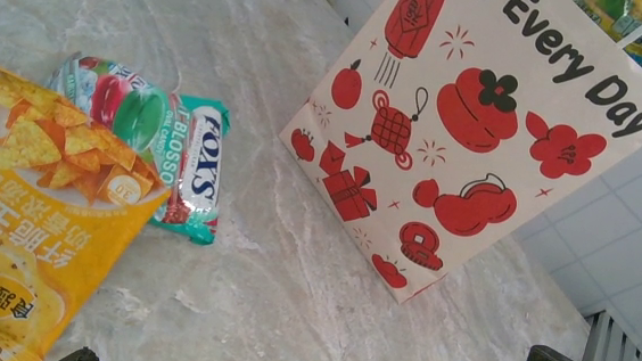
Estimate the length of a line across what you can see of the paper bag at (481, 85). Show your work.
Physical size ≈ 25.3 cm
Opposite edges: (324, 197), (583, 13)
Size in pixels = √((583 - 324)² + (197 - 13)²) = 318 px
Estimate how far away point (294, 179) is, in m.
0.443
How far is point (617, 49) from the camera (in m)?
0.240
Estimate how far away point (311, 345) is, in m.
0.351
